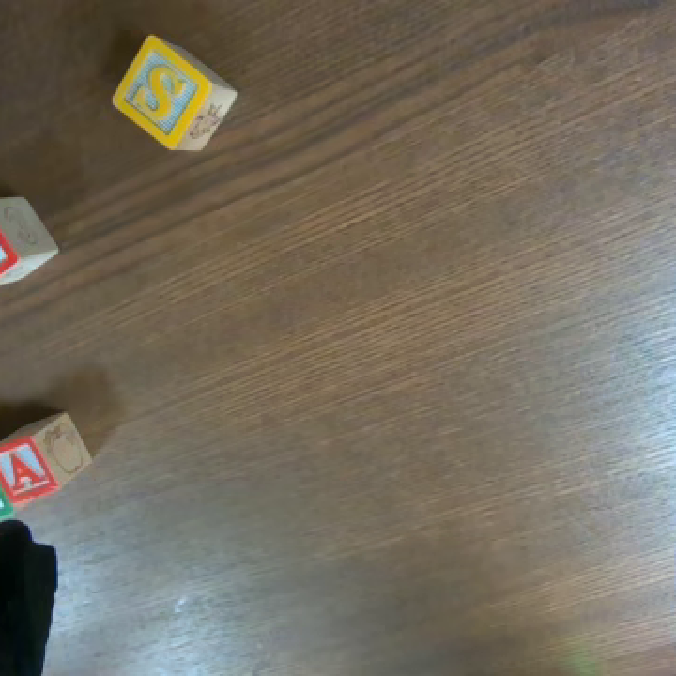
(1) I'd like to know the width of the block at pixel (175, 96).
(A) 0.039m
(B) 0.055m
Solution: (A)
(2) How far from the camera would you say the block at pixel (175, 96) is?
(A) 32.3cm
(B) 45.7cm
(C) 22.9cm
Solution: (C)
